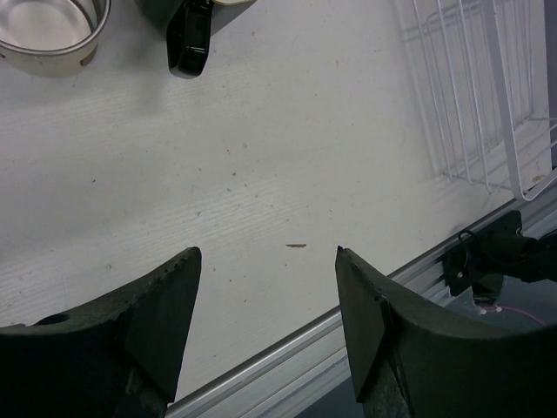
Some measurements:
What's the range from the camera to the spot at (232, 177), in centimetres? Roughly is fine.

Approximately 32 cm.

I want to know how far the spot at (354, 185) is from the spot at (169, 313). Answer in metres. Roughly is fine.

Approximately 0.32 m.

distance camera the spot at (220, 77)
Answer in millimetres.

Approximately 308 mm.

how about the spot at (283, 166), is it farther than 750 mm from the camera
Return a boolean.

False

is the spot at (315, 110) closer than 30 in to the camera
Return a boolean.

True

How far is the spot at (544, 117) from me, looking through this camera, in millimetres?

Approximately 603 mm.

